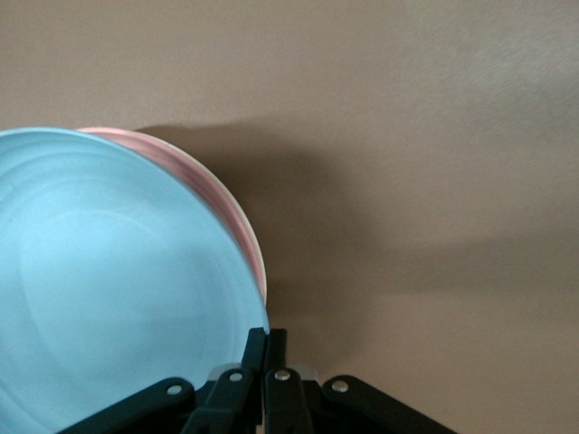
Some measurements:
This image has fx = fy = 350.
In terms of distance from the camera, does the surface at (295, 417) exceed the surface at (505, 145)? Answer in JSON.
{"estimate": false}
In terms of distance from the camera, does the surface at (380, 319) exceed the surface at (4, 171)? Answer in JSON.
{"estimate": true}
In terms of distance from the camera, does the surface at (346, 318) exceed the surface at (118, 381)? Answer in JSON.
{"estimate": true}
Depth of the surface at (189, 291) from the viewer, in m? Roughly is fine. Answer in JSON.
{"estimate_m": 0.18}
